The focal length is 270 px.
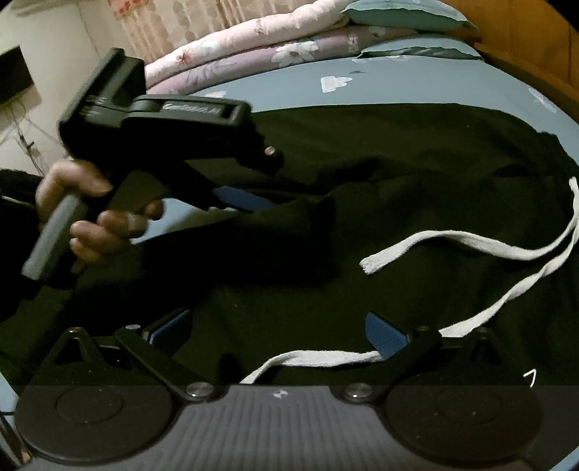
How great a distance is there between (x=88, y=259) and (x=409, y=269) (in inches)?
8.43

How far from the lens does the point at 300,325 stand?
6.43 inches

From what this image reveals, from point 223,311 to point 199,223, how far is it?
0.120 m

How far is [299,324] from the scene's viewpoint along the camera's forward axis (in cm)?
16.3

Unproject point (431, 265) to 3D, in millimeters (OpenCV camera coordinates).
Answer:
(96, 10, 153)

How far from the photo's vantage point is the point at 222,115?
12.1 centimetres

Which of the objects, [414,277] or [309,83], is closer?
[414,277]

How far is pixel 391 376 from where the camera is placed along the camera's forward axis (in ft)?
0.205

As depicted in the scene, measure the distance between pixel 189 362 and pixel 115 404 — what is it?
12.5 centimetres

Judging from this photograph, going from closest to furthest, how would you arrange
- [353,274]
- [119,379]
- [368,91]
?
[119,379] < [353,274] < [368,91]

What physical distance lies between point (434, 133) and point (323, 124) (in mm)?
148

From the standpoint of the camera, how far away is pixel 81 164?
0.141 meters

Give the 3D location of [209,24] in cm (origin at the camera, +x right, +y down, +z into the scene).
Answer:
(-62.3, -195.1, 166.5)

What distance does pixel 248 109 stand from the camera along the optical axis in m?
0.123

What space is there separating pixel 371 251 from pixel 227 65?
36.81 inches

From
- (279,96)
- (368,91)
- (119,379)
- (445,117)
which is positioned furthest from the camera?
(279,96)

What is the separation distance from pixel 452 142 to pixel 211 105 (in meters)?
0.262

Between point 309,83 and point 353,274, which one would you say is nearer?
point 353,274

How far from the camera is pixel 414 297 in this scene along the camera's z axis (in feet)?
0.479

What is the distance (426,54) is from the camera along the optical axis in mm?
586

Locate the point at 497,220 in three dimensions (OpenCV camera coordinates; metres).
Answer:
(0.158, -0.021, 0.149)

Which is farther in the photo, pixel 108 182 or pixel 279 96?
pixel 279 96

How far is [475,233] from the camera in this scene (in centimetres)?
15.4
